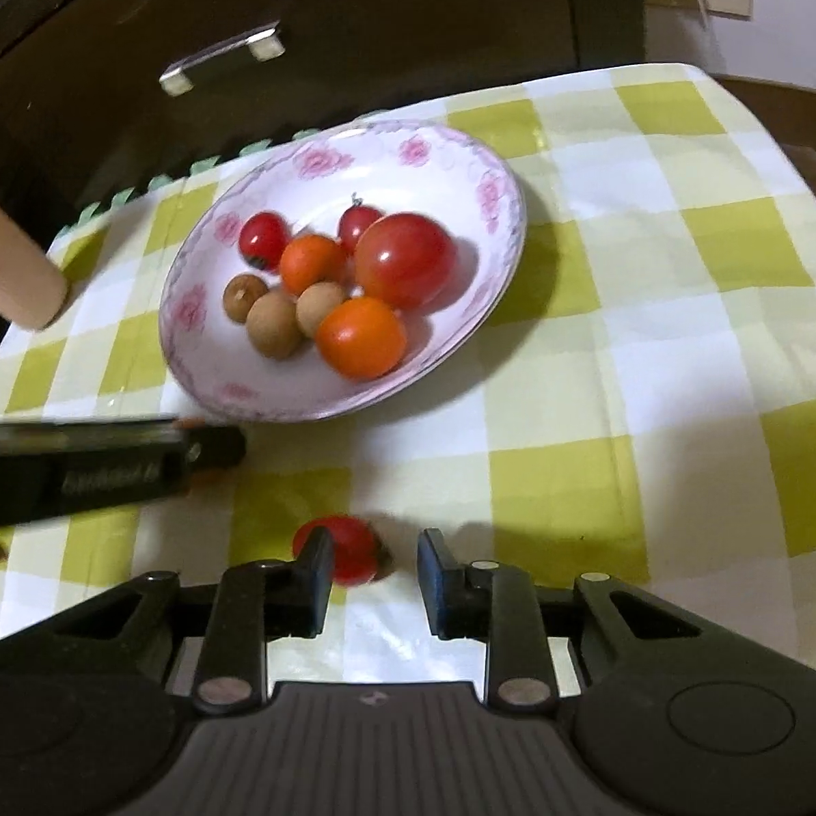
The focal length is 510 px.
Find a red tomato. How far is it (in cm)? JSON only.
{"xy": [404, 257], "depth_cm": 19.0}
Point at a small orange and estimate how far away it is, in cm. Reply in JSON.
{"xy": [363, 337], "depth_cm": 18.9}
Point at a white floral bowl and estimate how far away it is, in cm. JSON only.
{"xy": [435, 171], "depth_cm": 24.0}
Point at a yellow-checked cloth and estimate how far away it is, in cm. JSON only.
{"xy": [682, 399], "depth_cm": 17.2}
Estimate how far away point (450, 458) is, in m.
0.196
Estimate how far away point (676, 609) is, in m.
0.071
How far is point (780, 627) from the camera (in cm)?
12.4
